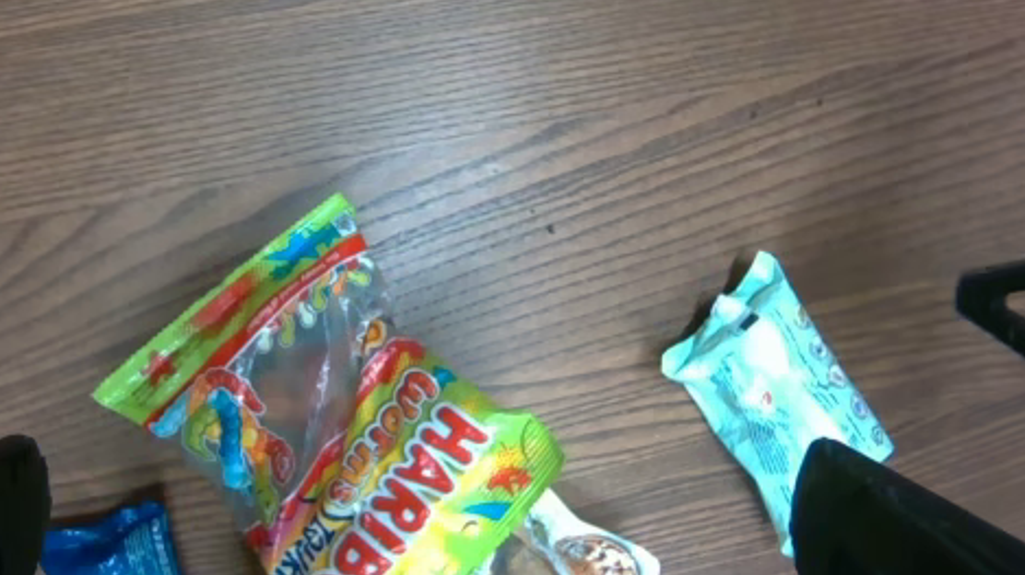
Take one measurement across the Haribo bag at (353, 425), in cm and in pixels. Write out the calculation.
True size ≈ 11.7 cm
Edge pixels: (240, 525), (433, 355)
Size in pixels = sqrt((433 - 240)^2 + (525 - 355)^2) = 257 px
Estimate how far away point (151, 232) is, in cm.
34.0
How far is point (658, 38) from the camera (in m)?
0.373
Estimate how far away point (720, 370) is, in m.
0.340
